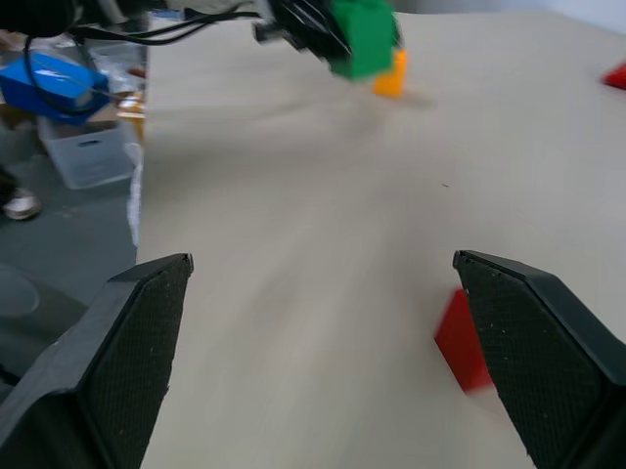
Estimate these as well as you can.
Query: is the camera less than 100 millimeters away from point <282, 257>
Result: no
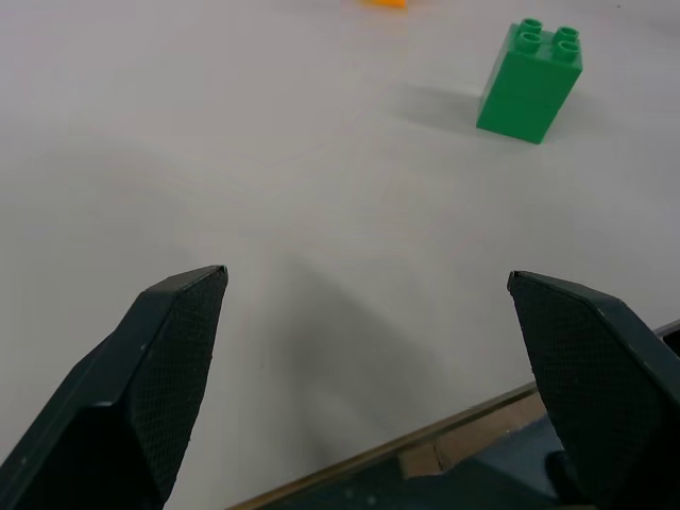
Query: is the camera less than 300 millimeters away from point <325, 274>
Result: yes
